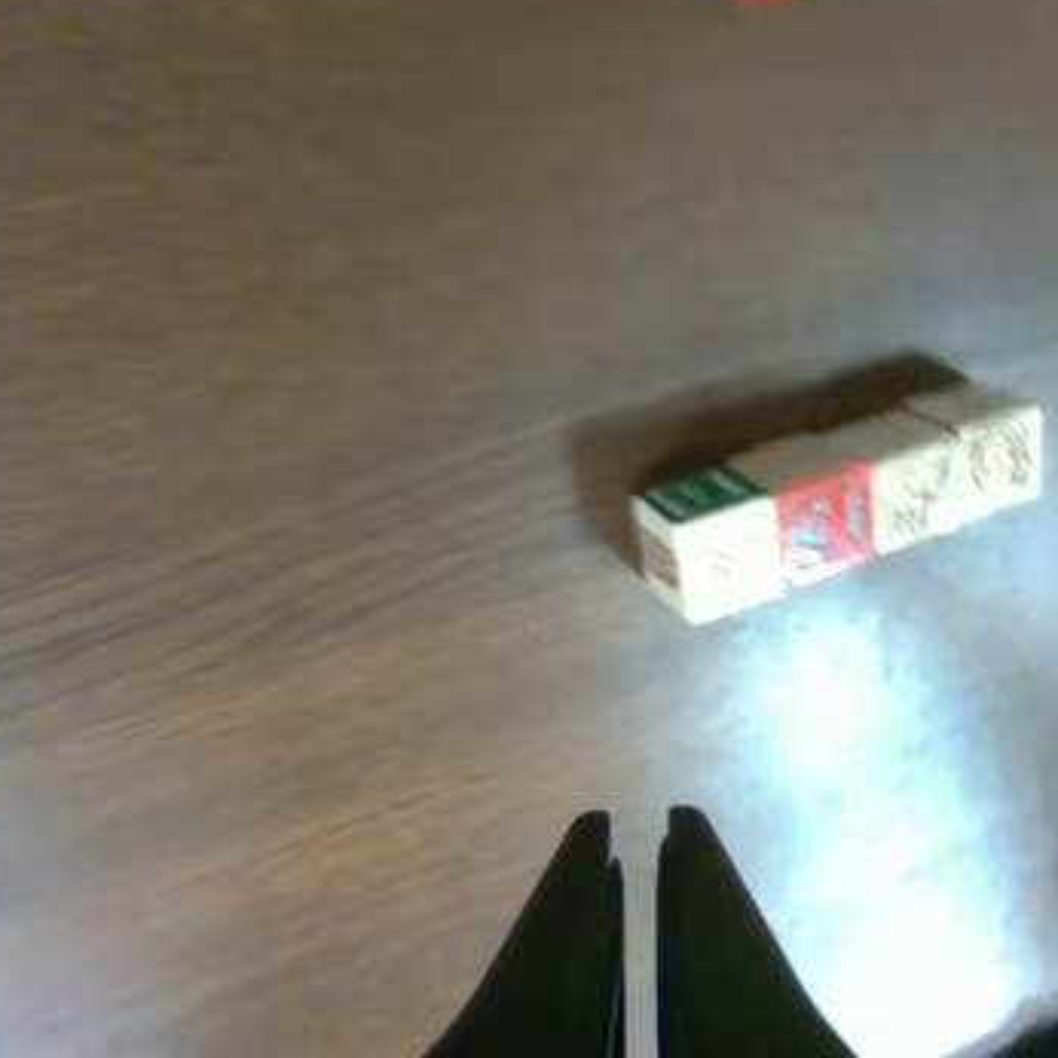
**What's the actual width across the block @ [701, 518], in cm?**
3.9 cm.

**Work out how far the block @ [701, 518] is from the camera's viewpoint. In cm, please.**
26.3 cm.

